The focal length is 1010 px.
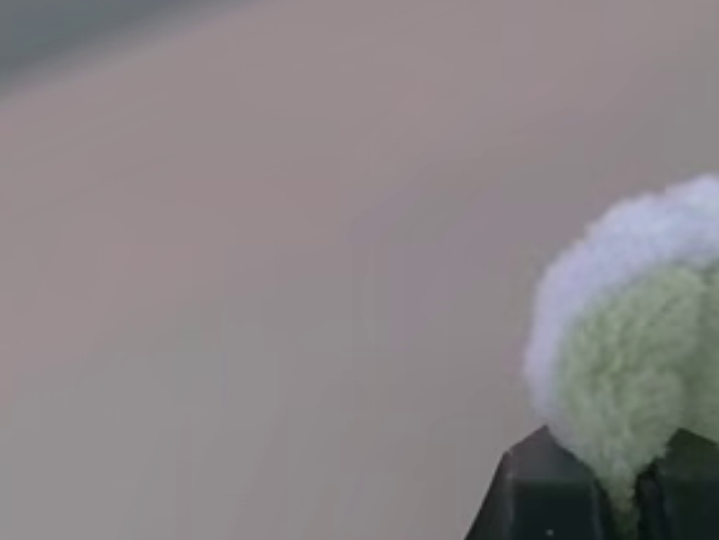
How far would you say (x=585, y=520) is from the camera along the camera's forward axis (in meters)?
0.071

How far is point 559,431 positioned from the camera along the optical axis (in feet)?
0.248

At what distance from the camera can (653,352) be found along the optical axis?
75 millimetres

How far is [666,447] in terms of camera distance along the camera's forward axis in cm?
7.5

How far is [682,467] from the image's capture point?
2.91 inches

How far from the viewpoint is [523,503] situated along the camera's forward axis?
7.3 cm

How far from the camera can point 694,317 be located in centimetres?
7.7

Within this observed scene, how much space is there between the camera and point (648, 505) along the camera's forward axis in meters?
0.071
